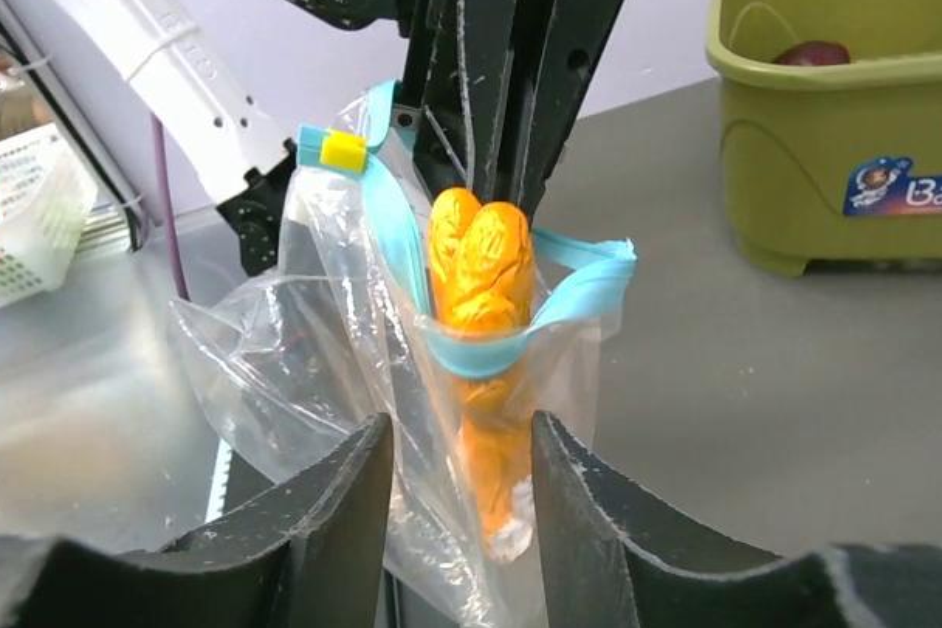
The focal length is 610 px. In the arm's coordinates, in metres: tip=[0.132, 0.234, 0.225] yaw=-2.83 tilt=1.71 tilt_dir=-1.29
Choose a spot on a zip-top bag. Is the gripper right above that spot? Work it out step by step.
Zip-top bag: pixel (412, 486)
Where the gripper would land: (461, 425)
Error right in the image ≈ -0.022 m
Error up in the image ≈ 0.005 m (measured parallel to the ground, though from here the point appears below the landing spot)
Image right, in the arm's axes = (cos(yaw), sin(yaw)) = (cos(-2.83), sin(-2.83)) = (-0.952, -0.307)
Image up, in the arm's axes = (-sin(yaw), cos(yaw)) = (0.307, -0.952)
Move = error right * image right + error up * image up = -0.022 * (-0.952, -0.307) + 0.005 * (0.307, -0.952) = (0.022, 0.002) m
Target = tip + move = (0.132, 0.234) + (0.022, 0.002) = (0.154, 0.236) m
Distance to move = sqrt(0.022^2 + 0.002^2) = 0.022 m
Lined up (within 0.02 m)? 0.022 >= 0.02, so no
